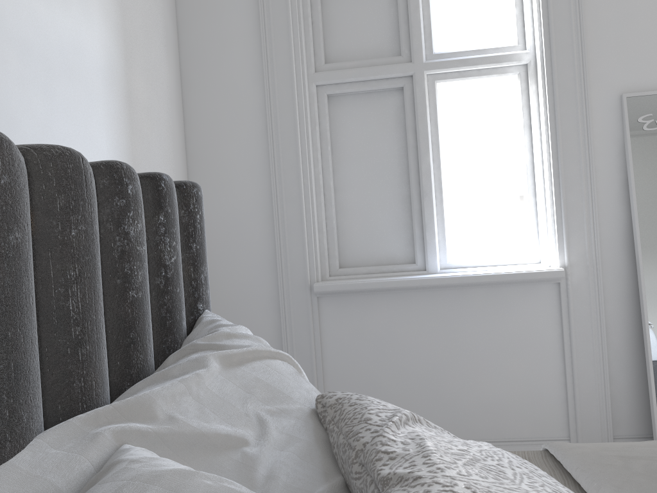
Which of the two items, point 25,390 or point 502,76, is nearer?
point 25,390

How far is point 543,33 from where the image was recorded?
248 cm

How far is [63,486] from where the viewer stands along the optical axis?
640 millimetres

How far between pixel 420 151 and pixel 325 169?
45cm

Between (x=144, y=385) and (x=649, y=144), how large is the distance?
2342 mm

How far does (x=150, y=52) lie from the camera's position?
2363 mm

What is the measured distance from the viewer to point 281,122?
2620 millimetres

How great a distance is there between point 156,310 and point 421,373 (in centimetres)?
174

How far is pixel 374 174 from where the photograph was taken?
274 centimetres

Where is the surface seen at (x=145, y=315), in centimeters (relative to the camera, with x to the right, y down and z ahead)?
(-32, 12, 100)

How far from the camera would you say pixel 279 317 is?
265 centimetres

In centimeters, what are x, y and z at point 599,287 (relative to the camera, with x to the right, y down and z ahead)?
(117, 18, 246)

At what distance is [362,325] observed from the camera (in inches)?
103

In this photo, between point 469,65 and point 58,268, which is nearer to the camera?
point 58,268

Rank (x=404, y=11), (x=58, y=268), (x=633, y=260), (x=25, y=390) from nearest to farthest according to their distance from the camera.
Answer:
(x=25, y=390) < (x=58, y=268) < (x=633, y=260) < (x=404, y=11)

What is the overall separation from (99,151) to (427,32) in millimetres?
1593

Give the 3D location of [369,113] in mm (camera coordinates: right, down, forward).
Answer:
(199, -629, 2742)

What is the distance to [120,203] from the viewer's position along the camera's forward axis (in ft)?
3.09

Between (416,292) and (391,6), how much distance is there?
137 cm

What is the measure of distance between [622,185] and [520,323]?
746 millimetres

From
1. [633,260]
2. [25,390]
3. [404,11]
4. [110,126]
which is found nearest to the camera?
[25,390]

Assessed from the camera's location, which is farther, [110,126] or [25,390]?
[110,126]

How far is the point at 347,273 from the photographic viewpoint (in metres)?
2.71
